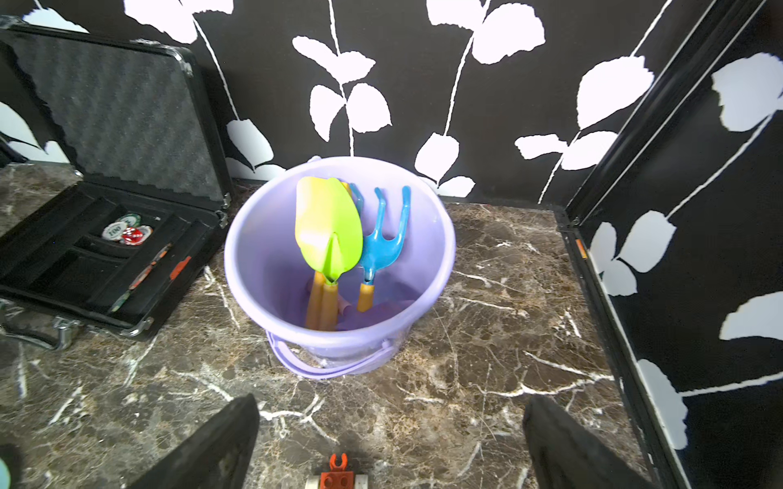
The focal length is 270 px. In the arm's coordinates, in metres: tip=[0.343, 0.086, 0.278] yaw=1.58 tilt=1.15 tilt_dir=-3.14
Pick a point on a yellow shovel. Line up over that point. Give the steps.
Yellow shovel: at (311, 199)
Going straight down, the gripper lands at: (386, 465)
Gap right in the image ≈ -0.087 m
Gap up in the image ≈ 0.216 m
Image right, in the arm's axes = (cos(yaw), sin(yaw)) = (cos(1.58), sin(1.58)) = (-0.009, 1.000)
Image up, in the arm's axes = (-sin(yaw), cos(yaw)) = (-1.000, -0.009)
Move = gap right × image right + gap up × image up = -0.087 × (-0.009, 1.000) + 0.216 × (-1.000, -0.009) = (-0.215, -0.089) m
Target = tip + move = (0.343, 0.086) + (-0.215, -0.089) = (0.128, -0.003) m
Length of the move = √((-0.215)² + (-0.089)²) = 0.233 m
Lined up before moving (within 0.02 m)? 0.233 ≥ 0.02, so no
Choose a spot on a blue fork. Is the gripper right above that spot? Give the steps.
Blue fork: at (383, 241)
Going straight down, the gripper lands at: (386, 465)
Gap right in the image ≈ -0.006 m
Gap up in the image ≈ 0.198 m
Image right, in the arm's axes = (cos(yaw), sin(yaw)) = (cos(1.58), sin(1.58)) = (-0.009, 1.000)
Image up, in the arm's axes = (-sin(yaw), cos(yaw)) = (-1.000, -0.009)
Move = gap right × image right + gap up × image up = -0.006 × (-0.009, 1.000) + 0.198 × (-1.000, -0.009) = (-0.198, -0.008) m
Target = tip + move = (0.343, 0.086) + (-0.198, -0.008) = (0.145, 0.078) m
Length of the move = √((-0.198)² + (-0.008)²) = 0.198 m
Lined up (within 0.02 m)? 0.198 ≥ 0.02, so no
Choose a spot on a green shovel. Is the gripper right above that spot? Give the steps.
Green shovel: at (334, 236)
Going straight down, the gripper lands at: (386, 465)
Gap right in the image ≈ -0.060 m
Gap up in the image ≈ 0.185 m
Image right, in the arm's axes = (cos(yaw), sin(yaw)) = (cos(1.58), sin(1.58)) = (-0.009, 1.000)
Image up, in the arm's axes = (-sin(yaw), cos(yaw)) = (-1.000, -0.009)
Move = gap right × image right + gap up × image up = -0.060 × (-0.009, 1.000) + 0.185 × (-1.000, -0.009) = (-0.184, -0.062) m
Target = tip + move = (0.343, 0.086) + (-0.184, -0.062) = (0.159, 0.024) m
Length of the move = √((-0.184)² + (-0.062)²) = 0.194 m
Lined up (within 0.02 m)? 0.194 ≥ 0.02, so no
